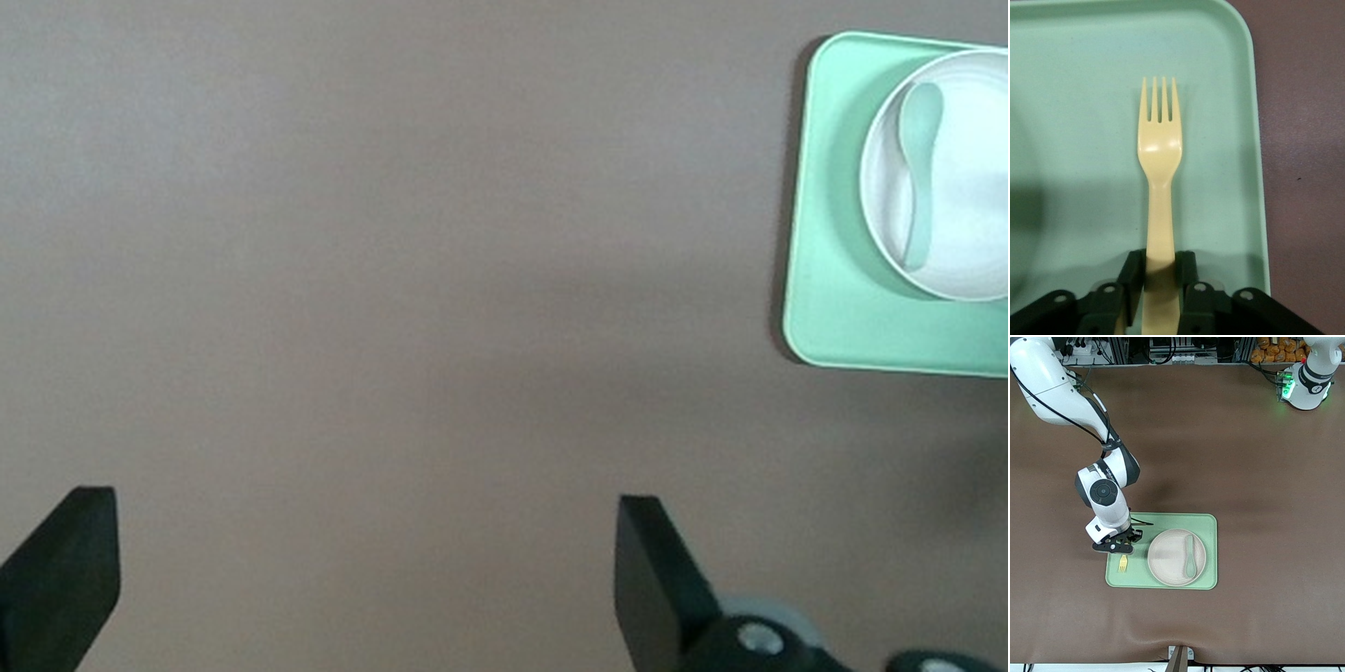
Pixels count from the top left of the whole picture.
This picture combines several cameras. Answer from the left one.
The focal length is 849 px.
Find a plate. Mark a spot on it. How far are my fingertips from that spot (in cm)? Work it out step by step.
Where the fingertips would meet: pixel (369, 543), depth ≈ 16.4 cm
Plate: pixel (1005, 179), depth ≈ 67.0 cm
Ahead = object depth - fingertip depth = 67.0 - 16.4 = 50.6 cm
Right of the fingertips ≈ 47.7 cm
Down from the fingertips ≈ -9.7 cm
Total distance = sqrt(ahead^2 + right^2 + down^2) = sqrt(50.6^2 + 47.7^2 + (-9.7)^2) = 70.2 cm
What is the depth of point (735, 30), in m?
0.664
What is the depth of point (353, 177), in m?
0.644
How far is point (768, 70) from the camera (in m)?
0.667
